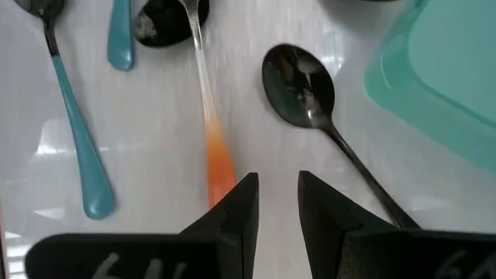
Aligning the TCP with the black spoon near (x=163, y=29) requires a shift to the left.
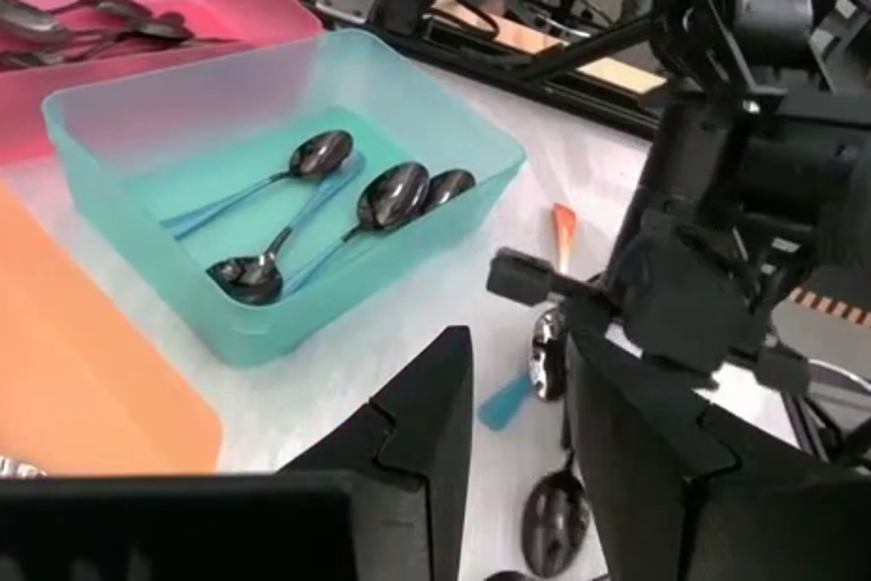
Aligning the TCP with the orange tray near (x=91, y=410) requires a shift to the left.
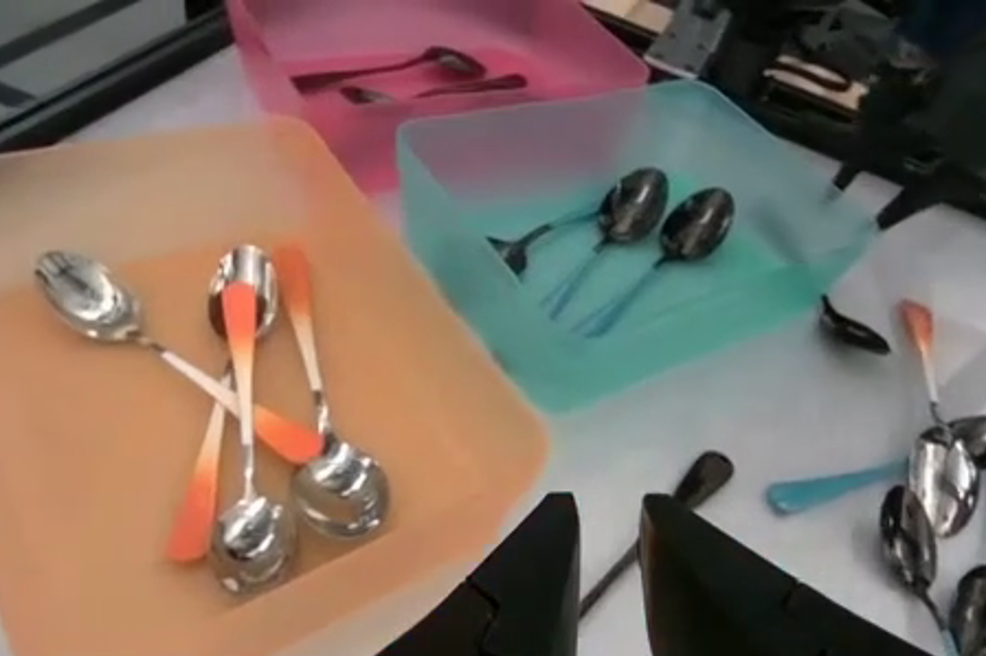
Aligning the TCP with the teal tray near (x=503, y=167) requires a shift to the left.
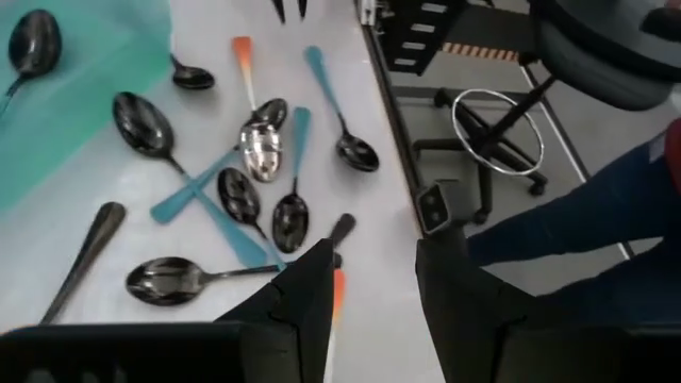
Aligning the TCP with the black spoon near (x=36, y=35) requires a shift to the left.
